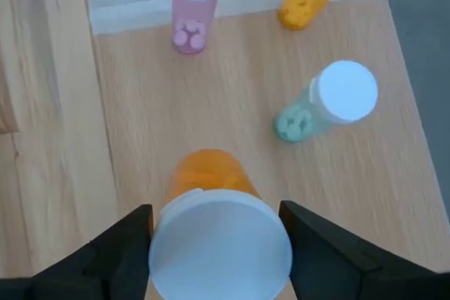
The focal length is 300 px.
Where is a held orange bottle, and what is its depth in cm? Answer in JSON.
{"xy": [210, 217], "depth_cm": 8.5}
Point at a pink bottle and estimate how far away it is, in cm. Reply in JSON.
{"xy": [191, 21], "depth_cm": 15.8}
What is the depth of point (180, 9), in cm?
15.1
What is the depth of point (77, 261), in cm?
6.4
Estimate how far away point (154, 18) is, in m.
0.190
